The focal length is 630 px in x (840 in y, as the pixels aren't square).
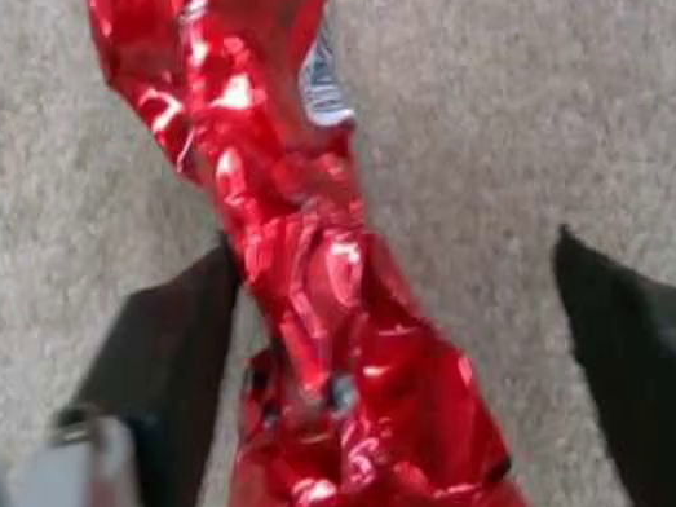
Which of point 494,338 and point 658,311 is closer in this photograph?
point 658,311

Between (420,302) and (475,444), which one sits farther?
(420,302)

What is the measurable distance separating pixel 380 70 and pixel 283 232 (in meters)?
0.056

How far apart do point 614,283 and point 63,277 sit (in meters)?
0.149

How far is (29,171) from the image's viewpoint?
0.622ft

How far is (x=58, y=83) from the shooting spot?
0.186 m

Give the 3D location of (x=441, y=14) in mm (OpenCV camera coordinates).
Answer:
(24, -42, 148)

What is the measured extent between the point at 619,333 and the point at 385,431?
4.0 centimetres

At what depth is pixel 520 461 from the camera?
0.139 metres

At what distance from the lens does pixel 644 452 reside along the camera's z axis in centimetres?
9.4

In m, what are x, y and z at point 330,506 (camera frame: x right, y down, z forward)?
(-0.001, 0.032, 0.106)

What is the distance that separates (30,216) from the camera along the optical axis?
18.9 centimetres

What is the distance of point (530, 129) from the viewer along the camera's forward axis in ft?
0.460

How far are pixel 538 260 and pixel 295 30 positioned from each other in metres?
0.064

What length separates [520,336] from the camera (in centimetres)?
14.0

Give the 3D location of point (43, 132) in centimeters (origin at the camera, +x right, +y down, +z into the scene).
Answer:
(-8.7, -2.7, 18.8)

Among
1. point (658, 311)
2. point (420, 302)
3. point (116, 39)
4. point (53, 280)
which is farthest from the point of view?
point (53, 280)

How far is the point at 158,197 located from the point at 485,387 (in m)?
0.095

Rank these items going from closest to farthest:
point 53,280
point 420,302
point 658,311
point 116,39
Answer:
point 658,311, point 116,39, point 420,302, point 53,280

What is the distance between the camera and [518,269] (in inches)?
5.53

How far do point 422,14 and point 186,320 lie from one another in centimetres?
8.4

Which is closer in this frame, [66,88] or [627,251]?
[627,251]

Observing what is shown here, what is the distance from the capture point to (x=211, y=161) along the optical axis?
0.117 m
